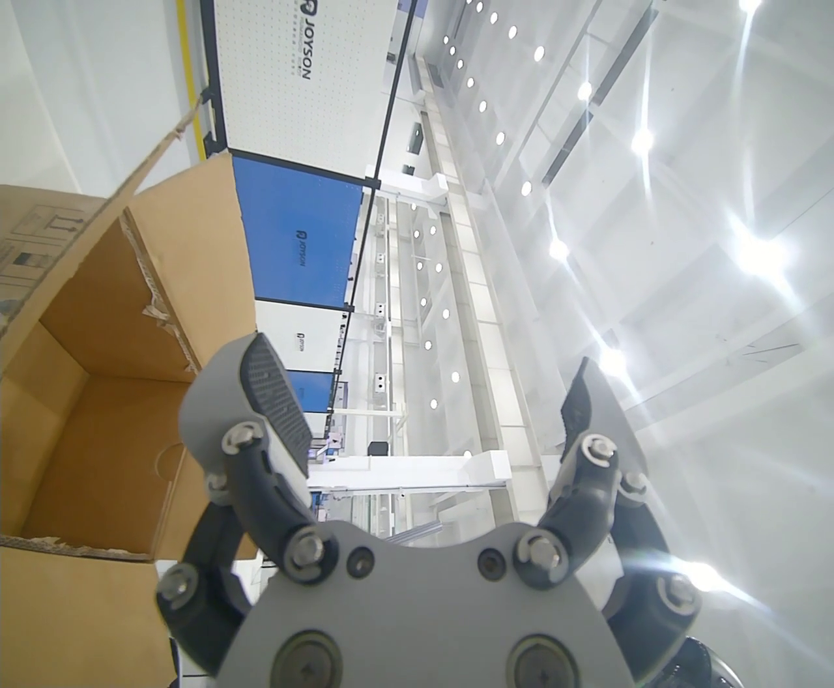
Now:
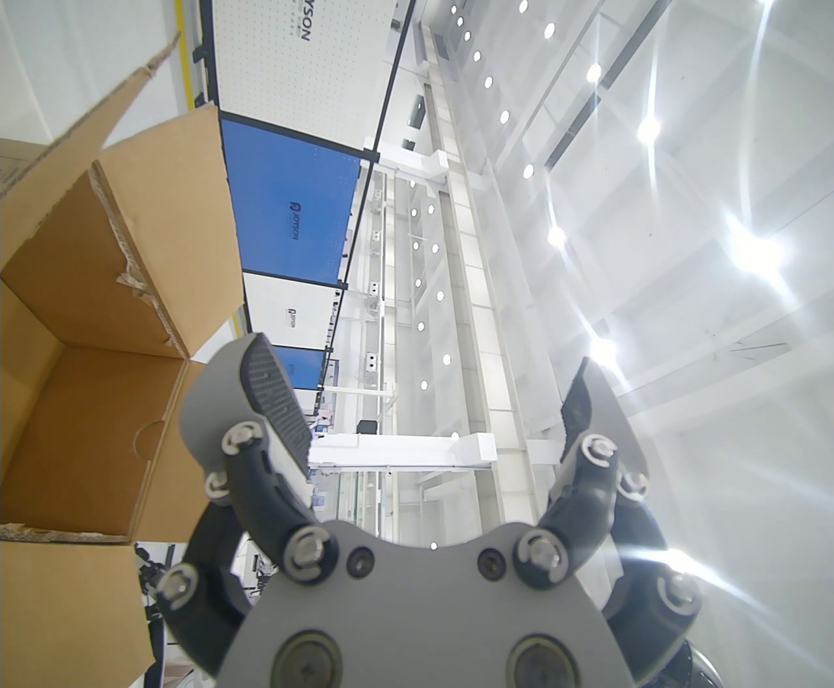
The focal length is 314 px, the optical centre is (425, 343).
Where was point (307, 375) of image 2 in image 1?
[317, 398]
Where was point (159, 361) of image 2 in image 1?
[179, 386]
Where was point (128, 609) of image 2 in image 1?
[149, 623]
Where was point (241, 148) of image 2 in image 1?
[250, 183]
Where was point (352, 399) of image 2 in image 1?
[362, 421]
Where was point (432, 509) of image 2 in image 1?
[447, 531]
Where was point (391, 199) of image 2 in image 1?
[393, 222]
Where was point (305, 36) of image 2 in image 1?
[305, 75]
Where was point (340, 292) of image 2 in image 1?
[347, 314]
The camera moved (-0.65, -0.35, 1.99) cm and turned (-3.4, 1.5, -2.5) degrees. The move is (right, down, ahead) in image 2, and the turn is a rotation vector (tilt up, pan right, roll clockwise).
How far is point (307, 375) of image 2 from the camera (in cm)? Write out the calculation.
In image 1: (317, 398)
Lens distortion: small
Corrected for the turn = (317, 398) rotated by (3.4, -1.5, 2.5) degrees = (307, 374)
Shift in y = 374 − 375 = -1 px, too small to triangulate
Depth by eye ≈ 483.0 cm
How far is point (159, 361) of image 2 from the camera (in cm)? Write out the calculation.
In image 1: (179, 386)
Lens distortion: too large to triangulate
Depth by eye ≈ 41.3 cm
